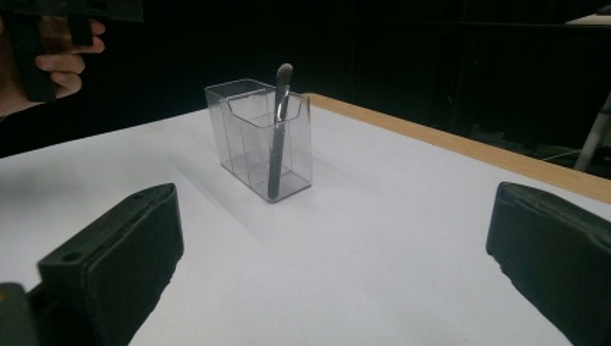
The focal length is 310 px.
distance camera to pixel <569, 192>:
0.33 metres.
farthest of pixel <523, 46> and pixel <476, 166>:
Pixel <523, 46>.
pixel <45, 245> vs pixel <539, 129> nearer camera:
Pixel <45, 245>.
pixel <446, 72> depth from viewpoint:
1.56 metres.
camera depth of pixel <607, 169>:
1.56 metres.
